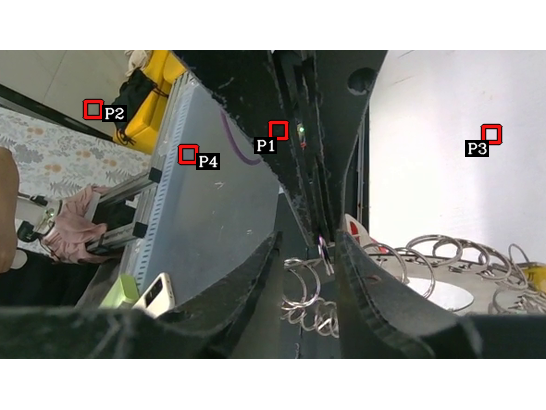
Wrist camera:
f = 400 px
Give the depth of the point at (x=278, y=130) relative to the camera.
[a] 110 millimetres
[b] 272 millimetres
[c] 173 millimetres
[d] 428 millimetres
[a] 110 millimetres
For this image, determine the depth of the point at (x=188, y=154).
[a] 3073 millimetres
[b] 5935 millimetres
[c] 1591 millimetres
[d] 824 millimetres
[d] 824 millimetres
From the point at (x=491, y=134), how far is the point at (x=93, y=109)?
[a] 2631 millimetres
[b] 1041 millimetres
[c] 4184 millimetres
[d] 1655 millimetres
[a] 2631 millimetres
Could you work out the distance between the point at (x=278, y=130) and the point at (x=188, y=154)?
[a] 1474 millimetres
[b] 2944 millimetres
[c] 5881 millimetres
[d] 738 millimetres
[d] 738 millimetres
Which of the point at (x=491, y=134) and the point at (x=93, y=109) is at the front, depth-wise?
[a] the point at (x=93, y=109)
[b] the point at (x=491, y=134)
[b] the point at (x=491, y=134)
